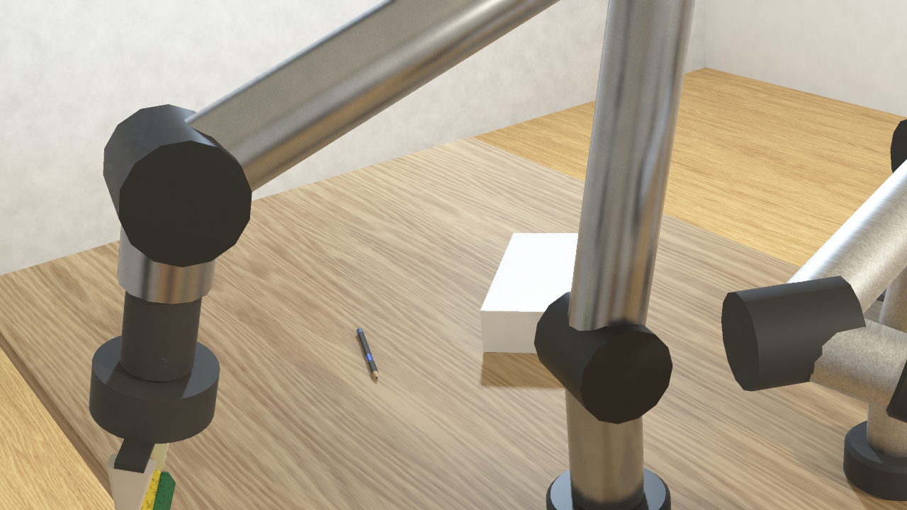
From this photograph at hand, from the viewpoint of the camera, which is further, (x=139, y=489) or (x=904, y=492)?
(x=904, y=492)

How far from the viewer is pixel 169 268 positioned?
77.0cm

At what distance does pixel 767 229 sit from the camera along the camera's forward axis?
3809mm

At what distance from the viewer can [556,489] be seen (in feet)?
3.456

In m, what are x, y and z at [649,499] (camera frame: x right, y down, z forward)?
(0.163, 0.203, 1.029)

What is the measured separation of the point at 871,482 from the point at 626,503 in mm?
218

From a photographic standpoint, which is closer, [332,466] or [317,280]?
[332,466]

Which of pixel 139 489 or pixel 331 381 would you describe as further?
pixel 331 381

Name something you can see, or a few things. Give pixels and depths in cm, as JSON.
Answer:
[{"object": "pencil", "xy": [367, 353], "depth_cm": 136.7}]

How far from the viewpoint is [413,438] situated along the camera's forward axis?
1212mm

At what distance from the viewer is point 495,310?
1335 millimetres

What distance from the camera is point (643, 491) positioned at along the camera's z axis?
1.031 m

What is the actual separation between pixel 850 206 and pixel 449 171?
2.380 metres

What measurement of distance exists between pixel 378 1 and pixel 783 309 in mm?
3825

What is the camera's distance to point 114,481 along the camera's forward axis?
2.632 feet

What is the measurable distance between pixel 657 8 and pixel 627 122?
0.084 m

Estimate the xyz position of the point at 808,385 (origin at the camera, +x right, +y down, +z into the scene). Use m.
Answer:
(0.356, 0.131, 1.237)

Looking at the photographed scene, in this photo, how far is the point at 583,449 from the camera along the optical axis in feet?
3.275
